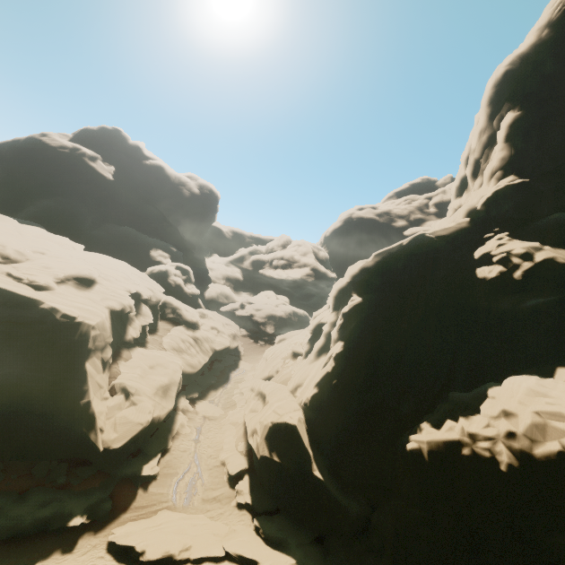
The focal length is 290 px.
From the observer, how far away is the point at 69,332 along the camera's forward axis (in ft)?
62.1

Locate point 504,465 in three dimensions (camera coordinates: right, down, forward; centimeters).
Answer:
(811, 670, 1051)

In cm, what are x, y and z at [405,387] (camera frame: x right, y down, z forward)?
(701, 598, 1632)

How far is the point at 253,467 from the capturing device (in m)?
20.7

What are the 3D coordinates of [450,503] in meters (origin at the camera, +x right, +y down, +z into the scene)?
(7.07, 9.29, 12.09)

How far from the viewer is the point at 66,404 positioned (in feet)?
55.7

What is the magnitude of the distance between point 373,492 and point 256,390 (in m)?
12.5

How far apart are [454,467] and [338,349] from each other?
866 cm

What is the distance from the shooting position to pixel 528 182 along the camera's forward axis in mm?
19989

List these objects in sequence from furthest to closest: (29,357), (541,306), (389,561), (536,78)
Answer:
(536,78) > (29,357) > (541,306) > (389,561)

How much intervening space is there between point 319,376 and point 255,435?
6.35m

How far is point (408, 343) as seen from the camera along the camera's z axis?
17.4 m

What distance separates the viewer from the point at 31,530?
1353cm

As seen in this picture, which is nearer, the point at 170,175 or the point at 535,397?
the point at 535,397

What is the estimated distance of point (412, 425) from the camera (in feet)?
49.7

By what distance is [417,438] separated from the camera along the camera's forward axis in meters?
13.3

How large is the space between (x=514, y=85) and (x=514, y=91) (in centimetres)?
49

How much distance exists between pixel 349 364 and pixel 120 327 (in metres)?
19.2

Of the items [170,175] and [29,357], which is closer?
[29,357]

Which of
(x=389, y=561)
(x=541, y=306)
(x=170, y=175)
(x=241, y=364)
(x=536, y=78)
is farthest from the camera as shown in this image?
(x=170, y=175)

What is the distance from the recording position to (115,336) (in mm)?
23314

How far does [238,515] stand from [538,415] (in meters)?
16.8

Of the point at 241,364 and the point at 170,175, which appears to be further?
the point at 170,175
